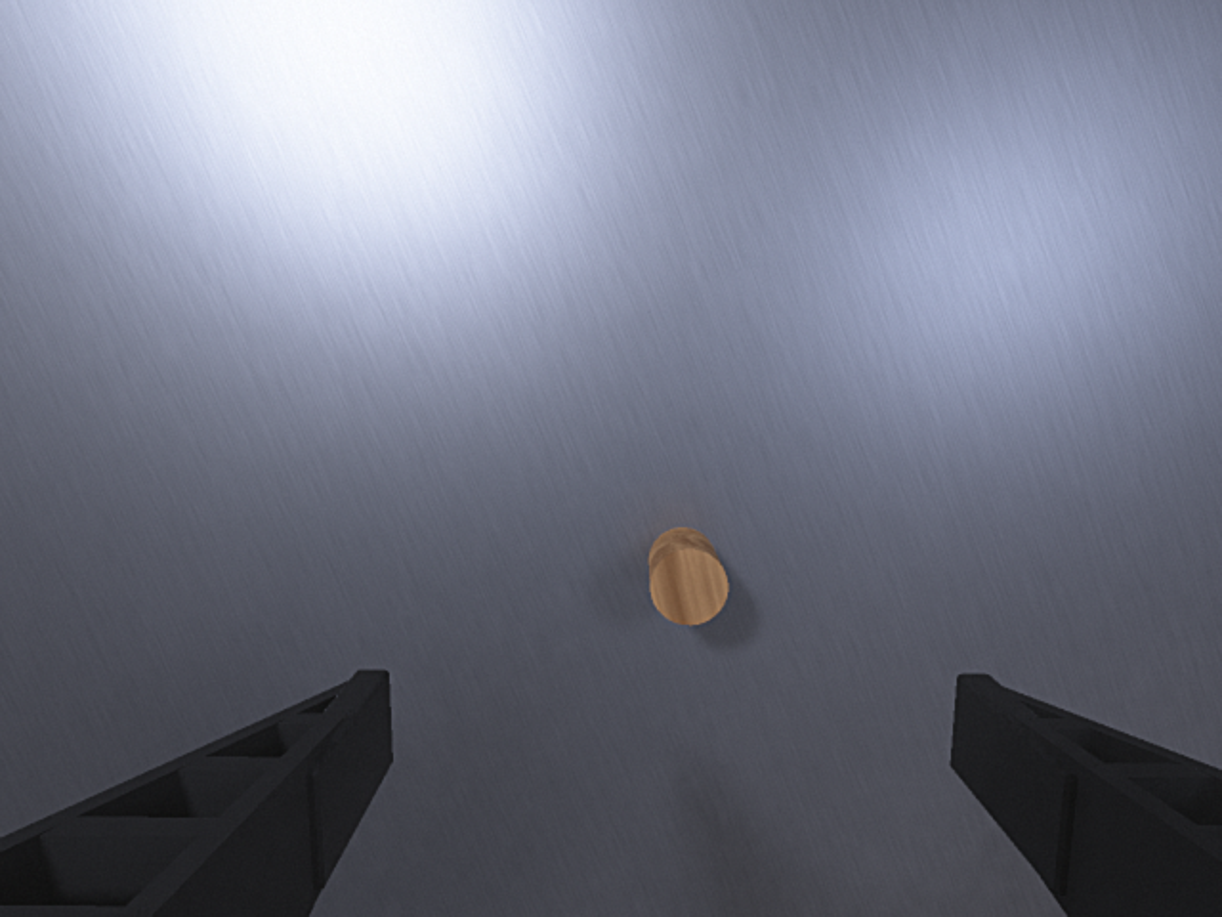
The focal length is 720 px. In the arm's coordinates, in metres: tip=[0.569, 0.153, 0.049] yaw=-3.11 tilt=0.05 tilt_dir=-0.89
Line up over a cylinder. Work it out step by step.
Cylinder: pixel (686, 577)
Where the gripper would land: (653, 540)
Offset right in the image ≈ 0.010 m
Offset up in the image ≈ -0.004 m
Image right, in the arm's axes = (cos(yaw), sin(yaw)) = (cos(-3.11), sin(-3.11)) = (-1.000, -0.032)
Image up, in the arm's axes = (-sin(yaw), cos(yaw)) = (0.032, -1.000)
Move = offset right · image right + offset up · image up = 0.010 · (-1.000, -0.032) + (-0.004) · (0.032, -1.000) = (-0.010, 0.004) m
New position = tip + move = (0.569, 0.153) + (-0.010, 0.004) = (0.559, 0.157) m
Length of the move = √((-0.010)² + 0.004²) = 0.011 m
Lined up already (within 0.02 m)? 0.011 < 0.02, so yes
